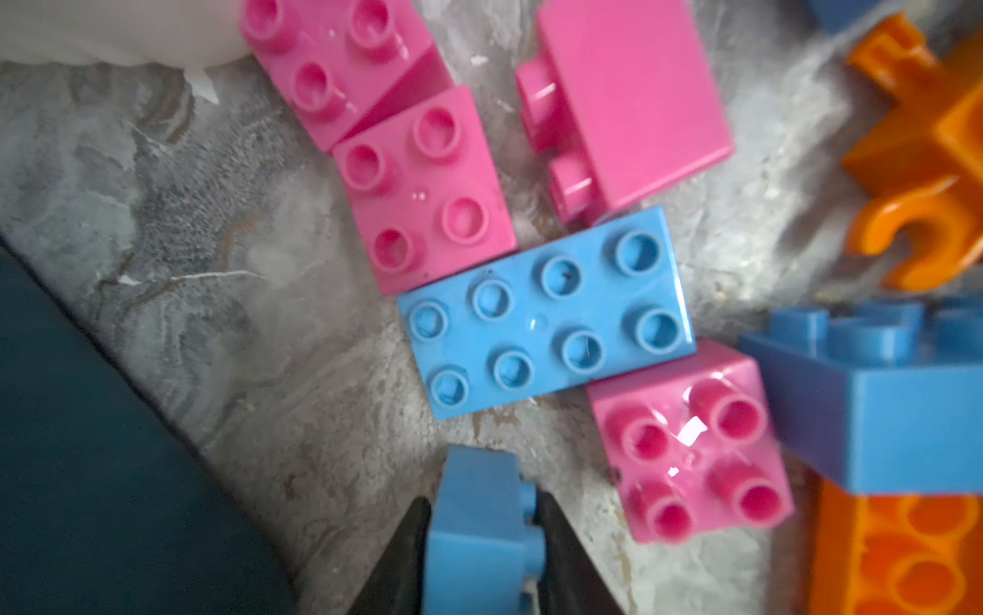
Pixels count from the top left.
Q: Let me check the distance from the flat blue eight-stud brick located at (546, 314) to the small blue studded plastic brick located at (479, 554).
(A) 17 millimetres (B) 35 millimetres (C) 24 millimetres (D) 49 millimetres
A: D
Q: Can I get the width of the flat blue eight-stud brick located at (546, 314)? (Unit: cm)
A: 3.2 centimetres
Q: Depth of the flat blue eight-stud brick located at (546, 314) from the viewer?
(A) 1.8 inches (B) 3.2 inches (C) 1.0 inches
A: B
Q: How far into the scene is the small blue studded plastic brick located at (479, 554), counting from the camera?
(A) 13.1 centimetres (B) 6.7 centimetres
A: B
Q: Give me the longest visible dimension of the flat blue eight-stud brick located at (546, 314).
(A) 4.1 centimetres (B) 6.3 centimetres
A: B
